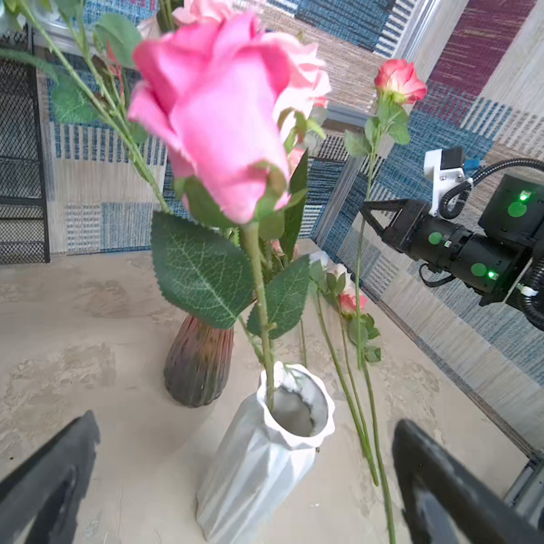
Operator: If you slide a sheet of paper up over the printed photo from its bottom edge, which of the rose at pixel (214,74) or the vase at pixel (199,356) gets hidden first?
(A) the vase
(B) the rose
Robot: A
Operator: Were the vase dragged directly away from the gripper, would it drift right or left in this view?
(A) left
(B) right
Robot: A
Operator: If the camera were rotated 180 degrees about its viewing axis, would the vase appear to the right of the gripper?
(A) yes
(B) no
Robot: A
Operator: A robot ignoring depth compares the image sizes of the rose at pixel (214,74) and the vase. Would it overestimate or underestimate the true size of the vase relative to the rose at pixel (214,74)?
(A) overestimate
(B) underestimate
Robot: B
